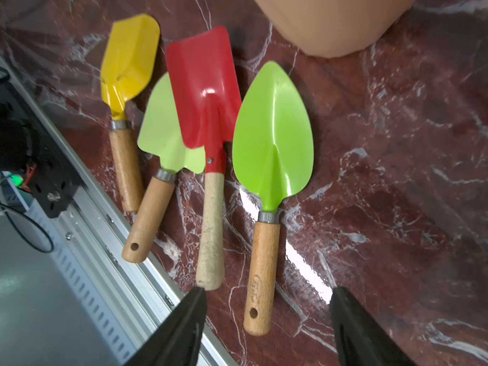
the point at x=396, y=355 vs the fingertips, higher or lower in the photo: Lower
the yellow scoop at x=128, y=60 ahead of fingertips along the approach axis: 0.164m
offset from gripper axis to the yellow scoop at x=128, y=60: Left: 0.138m / up: 0.096m
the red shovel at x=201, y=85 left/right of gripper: Left
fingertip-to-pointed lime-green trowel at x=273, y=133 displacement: Right: 0.003m / up: 0.042m / forward: 0.114m
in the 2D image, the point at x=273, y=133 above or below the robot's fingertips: Above
